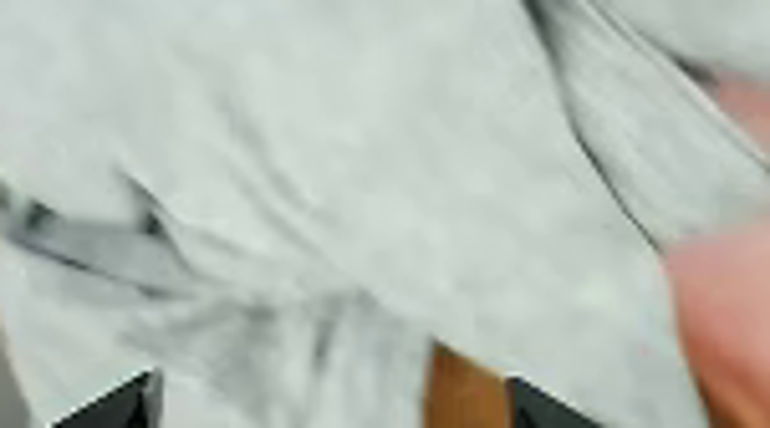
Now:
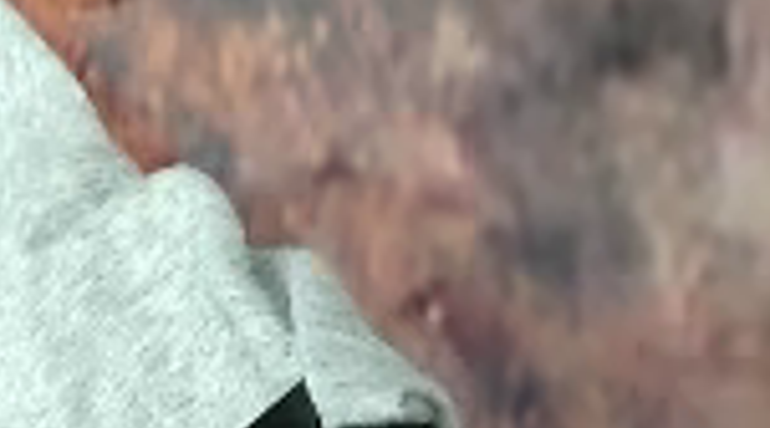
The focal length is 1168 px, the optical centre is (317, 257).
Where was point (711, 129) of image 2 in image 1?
out of view
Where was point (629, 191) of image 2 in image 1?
out of view
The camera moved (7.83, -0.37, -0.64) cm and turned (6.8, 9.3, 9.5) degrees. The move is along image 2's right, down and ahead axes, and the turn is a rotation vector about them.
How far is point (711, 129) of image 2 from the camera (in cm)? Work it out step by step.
In image 1: out of view, so can't triangulate
Depth by eye: about 19.3 cm
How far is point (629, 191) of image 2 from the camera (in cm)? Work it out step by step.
In image 1: out of view, so can't triangulate
Depth by eye: about 20.3 cm
